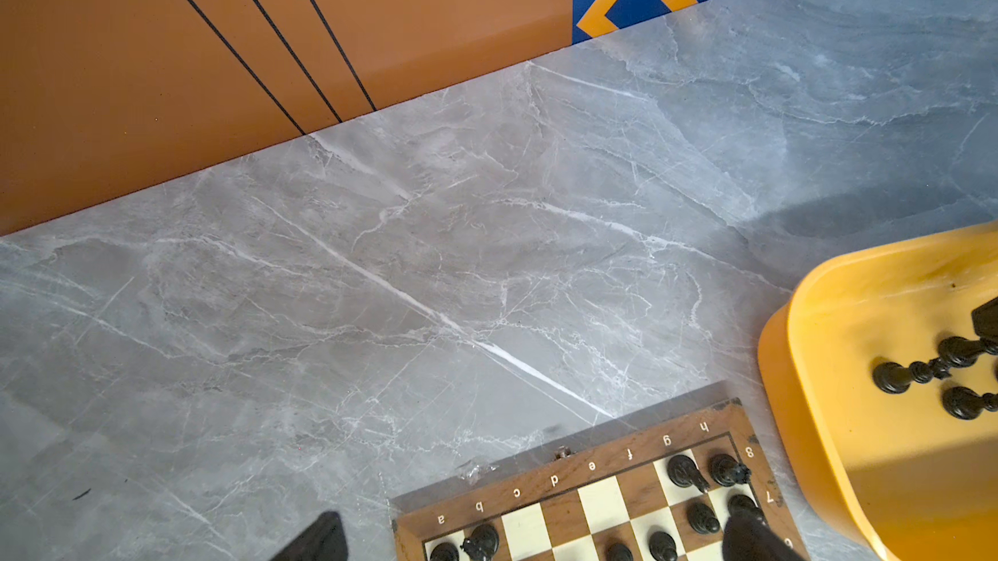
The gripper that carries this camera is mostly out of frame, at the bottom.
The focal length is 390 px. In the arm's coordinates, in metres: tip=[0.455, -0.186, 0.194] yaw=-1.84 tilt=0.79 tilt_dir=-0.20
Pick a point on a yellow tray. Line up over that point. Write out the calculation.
Yellow tray: pixel (970, 500)
Spot straight below the gripper: (549, 484)
Error right in the picture ≈ 0.260 m
Error up in the picture ≈ -0.010 m
Picture right, in the arm's axes = (cos(yaw), sin(yaw)) = (cos(-1.84), sin(-1.84)) = (-0.266, -0.964)
Picture up, in the arm's axes = (-sin(yaw), cos(yaw)) = (0.964, -0.266)
Move = error right × picture right + error up × picture up = 0.260 × (-0.266, -0.964) + (-0.010) × (0.964, -0.266) = (-0.079, -0.248) m
Target = tip + move = (0.455, -0.186) + (-0.079, -0.248) = (0.376, -0.434) m
Distance to move = √((-0.079)² + (-0.248)²) = 0.260 m
Lined up to begin with (within 0.02 m)? 0.260 ≥ 0.02, so no
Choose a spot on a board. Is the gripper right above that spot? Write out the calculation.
Board: pixel (604, 496)
Spot straight below the gripper: (549, 484)
Error right in the picture ≈ 0.035 m
Error up in the picture ≈ -0.007 m
Picture right, in the arm's axes = (cos(yaw), sin(yaw)) = (cos(-1.84), sin(-1.84)) = (-0.266, -0.964)
Picture up, in the arm's axes = (-sin(yaw), cos(yaw)) = (0.964, -0.266)
Move = error right × picture right + error up × picture up = 0.035 × (-0.266, -0.964) + (-0.007) × (0.964, -0.266) = (-0.016, -0.032) m
Target = tip + move = (0.455, -0.186) + (-0.016, -0.032) = (0.439, -0.218) m
Distance to move = √((-0.016)² + (-0.032)²) = 0.036 m
Lined up (within 0.02 m)? 0.036 ≥ 0.02, so no
